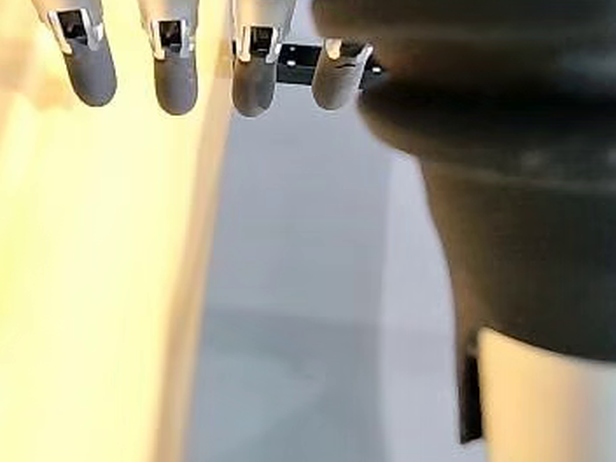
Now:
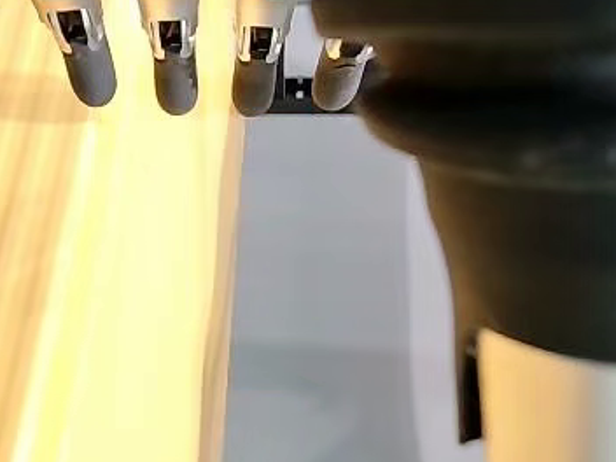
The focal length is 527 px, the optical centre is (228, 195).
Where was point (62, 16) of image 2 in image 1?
on the gripper
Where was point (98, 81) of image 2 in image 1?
on the gripper
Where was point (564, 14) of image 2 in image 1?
on the gripper
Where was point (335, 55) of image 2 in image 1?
on the gripper
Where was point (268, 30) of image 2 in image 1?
on the gripper
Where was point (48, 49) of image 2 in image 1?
out of view
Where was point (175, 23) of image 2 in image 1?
on the gripper
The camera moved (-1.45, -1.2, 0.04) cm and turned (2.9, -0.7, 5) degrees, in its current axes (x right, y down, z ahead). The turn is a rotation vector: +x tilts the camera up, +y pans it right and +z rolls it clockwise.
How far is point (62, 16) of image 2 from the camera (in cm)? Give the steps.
In image 1: it moves with the camera, so can't triangulate
Depth by eye ≈ 11.3 cm
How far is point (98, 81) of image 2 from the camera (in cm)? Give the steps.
In image 1: it moves with the camera, so can't triangulate
Depth by eye ≈ 13.3 cm
